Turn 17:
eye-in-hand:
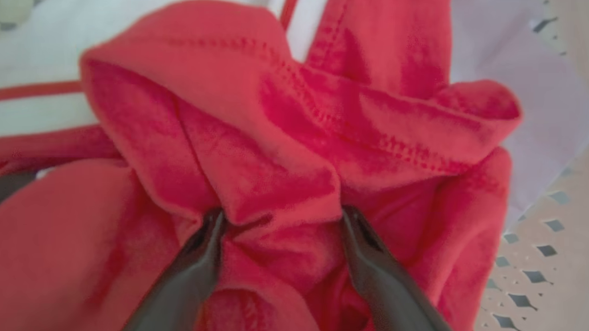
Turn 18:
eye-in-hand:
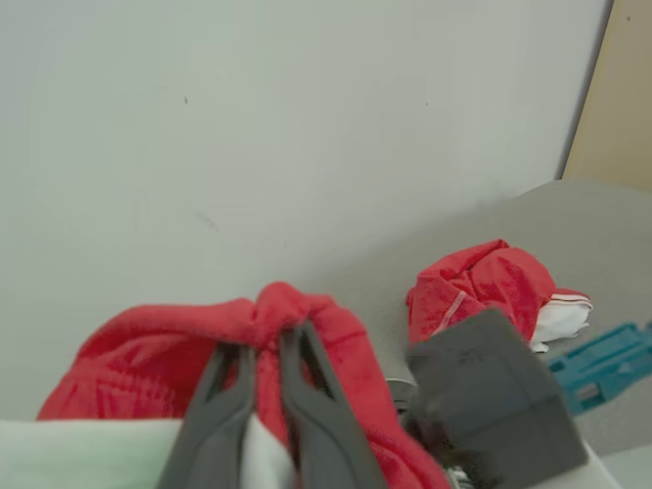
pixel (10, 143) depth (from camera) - 46.1 centimetres.
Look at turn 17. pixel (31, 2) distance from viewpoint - 9.8 centimetres.
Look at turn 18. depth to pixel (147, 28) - 54.1 centimetres.
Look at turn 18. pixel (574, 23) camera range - 141.9 centimetres.
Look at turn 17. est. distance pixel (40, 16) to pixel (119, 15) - 2.9 centimetres.
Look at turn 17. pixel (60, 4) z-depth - 10.3 centimetres.
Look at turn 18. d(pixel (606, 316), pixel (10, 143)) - 73.0 centimetres.
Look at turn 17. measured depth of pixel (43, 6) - 10.1 centimetres.
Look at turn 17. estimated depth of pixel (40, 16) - 10.0 centimetres.
